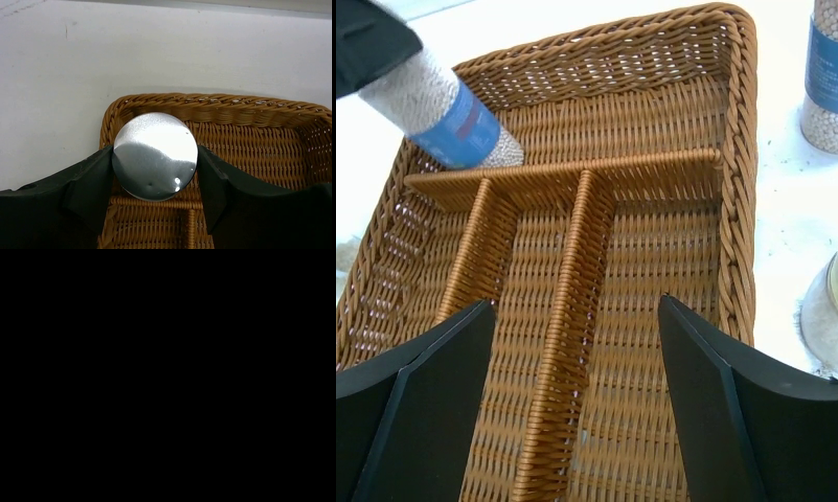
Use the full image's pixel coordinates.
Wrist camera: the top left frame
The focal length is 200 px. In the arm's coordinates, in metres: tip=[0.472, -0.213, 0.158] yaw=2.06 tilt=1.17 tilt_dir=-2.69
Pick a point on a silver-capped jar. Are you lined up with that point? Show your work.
Silver-capped jar: pixel (152, 140)
Where the gripper would land if it went straight down: (155, 150)
Error right in the image: about -0.004 m
Error up in the image: about 0.002 m
Image right, in the arm's axes = (cos(yaw), sin(yaw)) = (cos(2.06), sin(2.06)) = (-0.470, 0.883)
Image up, in the arm's axes = (-sin(yaw), cos(yaw)) = (-0.883, -0.470)
Move = error right * image right + error up * image up = -0.004 * (-0.470, 0.883) + 0.002 * (-0.883, -0.470) = (0.000, -0.004) m
Target = tip + move = (0.472, -0.213) + (0.000, -0.004) = (0.472, -0.217) m
Length of the move = sqrt(0.000^2 + (-0.004)^2) = 0.004 m
Lined up (within 0.02 m)? 0.004 < 0.02, so yes
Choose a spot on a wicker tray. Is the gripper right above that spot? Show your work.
Wicker tray: pixel (244, 106)
Where the gripper would land if it went straight down: (155, 150)
Error right in the image: about 0.111 m
Error up in the image: about 0.068 m
Image right, in the arm's axes = (cos(yaw), sin(yaw)) = (cos(2.06), sin(2.06)) = (-0.470, 0.883)
Image up, in the arm's axes = (-sin(yaw), cos(yaw)) = (-0.883, -0.470)
Move = error right * image right + error up * image up = 0.111 * (-0.470, 0.883) + 0.068 * (-0.883, -0.470) = (-0.112, 0.066) m
Target = tip + move = (0.472, -0.213) + (-0.112, 0.066) = (0.360, -0.147) m
Length of the move = sqrt((-0.112)^2 + 0.066^2) = 0.130 m
Lined up (within 0.02 m)? 0.130 >= 0.02, so no
